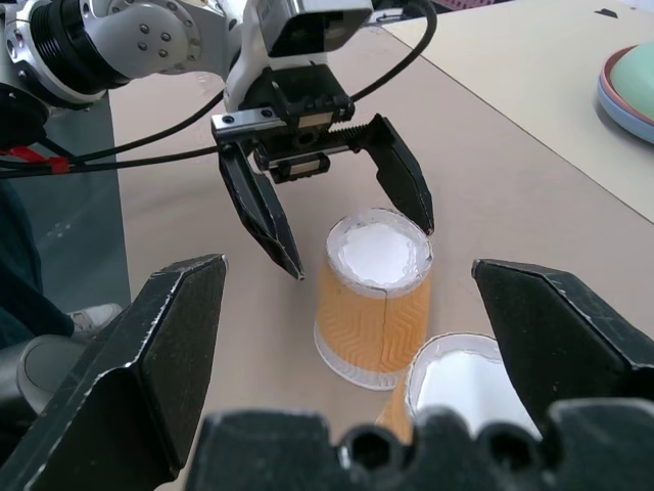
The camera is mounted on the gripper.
- Guess how far the spot at pixel (x=549, y=115) is from the lens. Tell me briefly.
- I'd estimate 44.4 cm.
- What is the depth value of the spot at pixel (x=73, y=20)? Tell me briefly.
- It's 23.2 cm away.
- Could you work out the distance between the spot at pixel (x=133, y=50) and the spot at pixel (x=73, y=20)? Tell me briefly.
- That's roughly 3.5 cm.
- How far is the spot at pixel (x=228, y=62) located from the spot at pixel (x=294, y=131)? Tell me briefly.
- Around 7.8 cm.
- What's the camera's distance to the spot at pixel (x=26, y=353)? Tell me briefly.
- 36.4 cm from the camera.
- How far is the spot at pixel (x=133, y=50) from me, looking through this camera? Tell me briefly.
- It's about 24.2 cm away.
